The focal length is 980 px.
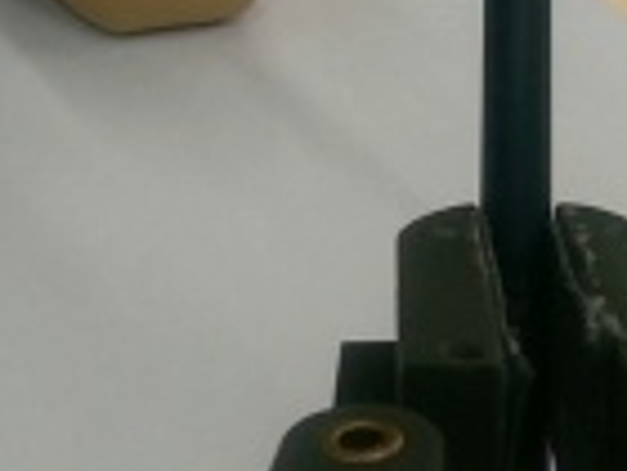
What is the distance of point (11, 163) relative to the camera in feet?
0.77

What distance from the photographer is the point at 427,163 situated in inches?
11.06

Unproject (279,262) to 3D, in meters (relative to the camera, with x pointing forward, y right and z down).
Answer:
(0.236, -0.007, 0.007)

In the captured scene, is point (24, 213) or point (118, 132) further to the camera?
point (118, 132)

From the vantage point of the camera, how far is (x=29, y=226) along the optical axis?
0.22 meters

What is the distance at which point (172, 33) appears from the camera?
0.29 metres

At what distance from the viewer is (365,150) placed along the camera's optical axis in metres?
0.28

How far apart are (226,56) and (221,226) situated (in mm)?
72

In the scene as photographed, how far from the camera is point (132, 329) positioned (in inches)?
8.23

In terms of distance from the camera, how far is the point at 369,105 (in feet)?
0.96

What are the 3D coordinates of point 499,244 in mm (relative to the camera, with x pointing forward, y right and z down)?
(91, 18, 1)

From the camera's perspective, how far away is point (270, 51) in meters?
0.30

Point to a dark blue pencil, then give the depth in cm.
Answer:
(517, 6), 8.8 cm

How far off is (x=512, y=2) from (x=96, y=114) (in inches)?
7.23

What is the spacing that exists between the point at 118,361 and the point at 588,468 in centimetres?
14.1

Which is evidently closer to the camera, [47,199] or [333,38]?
[47,199]
